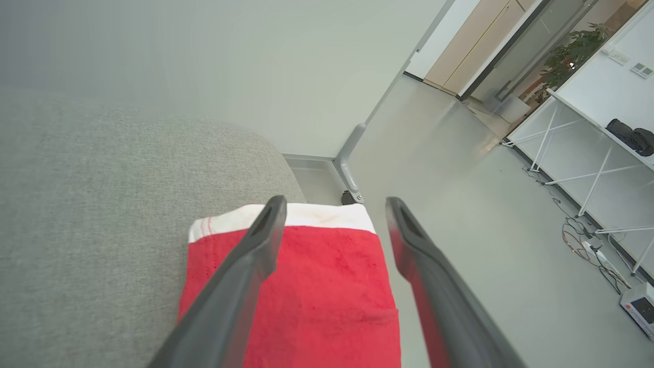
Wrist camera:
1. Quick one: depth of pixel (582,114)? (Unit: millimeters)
2174 mm.
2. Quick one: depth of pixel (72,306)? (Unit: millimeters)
132 mm.
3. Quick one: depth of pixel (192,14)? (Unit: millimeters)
433 mm.
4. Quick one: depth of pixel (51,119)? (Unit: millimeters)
202 mm.
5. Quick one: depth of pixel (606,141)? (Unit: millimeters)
2125 mm.
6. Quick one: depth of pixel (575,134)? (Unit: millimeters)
2321 mm.
